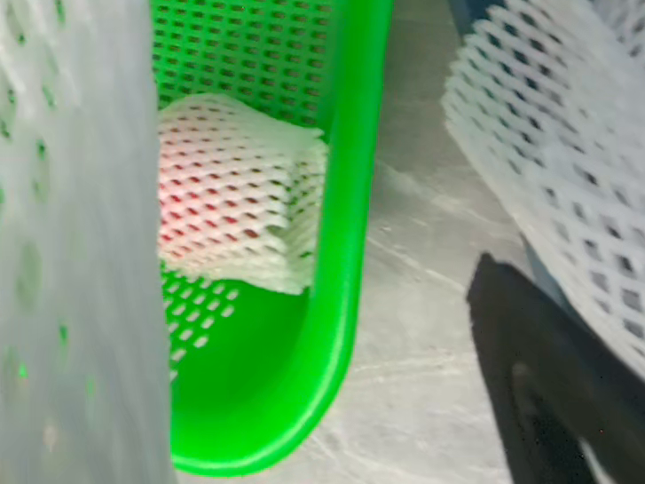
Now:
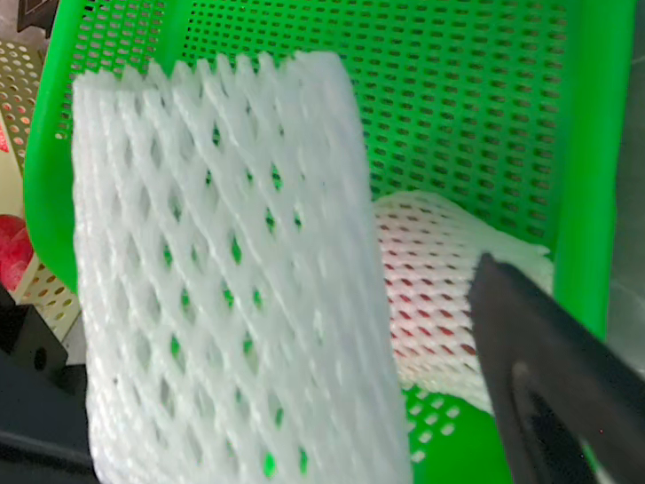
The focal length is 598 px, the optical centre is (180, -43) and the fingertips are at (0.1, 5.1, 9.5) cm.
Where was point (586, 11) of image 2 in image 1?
out of view
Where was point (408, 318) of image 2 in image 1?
[195, 214]
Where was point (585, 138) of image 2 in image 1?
[359, 26]
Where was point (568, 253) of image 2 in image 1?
[341, 130]
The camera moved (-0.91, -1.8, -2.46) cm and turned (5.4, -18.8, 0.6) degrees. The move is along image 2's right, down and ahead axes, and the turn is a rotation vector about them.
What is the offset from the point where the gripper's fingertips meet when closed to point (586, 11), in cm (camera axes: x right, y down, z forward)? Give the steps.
Same point in image 1: out of view, so can't triangulate
Estimated depth: about 20.5 cm
Right of the camera: about 13.9 cm
Down from the camera: about 1.7 cm
Offset = (right, down, depth) - fingertips = (13.9, 1.7, 20.5) - (0.1, 5.1, 9.5) = (13.8, -3.4, 11.0) cm
Between the fingers? no
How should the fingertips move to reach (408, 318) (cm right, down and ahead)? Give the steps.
Same point in image 1: (195, 214)
Lens distortion: small, but non-square pixels can throw off triangulation
Estimated depth: about 24.1 cm
Right of the camera: about 9.2 cm
Down from the camera: about 13.6 cm
Offset = (right, down, depth) - fingertips = (9.2, 13.6, 24.1) - (0.1, 5.1, 9.5) = (9.1, 8.5, 14.6) cm
Between the fingers? no
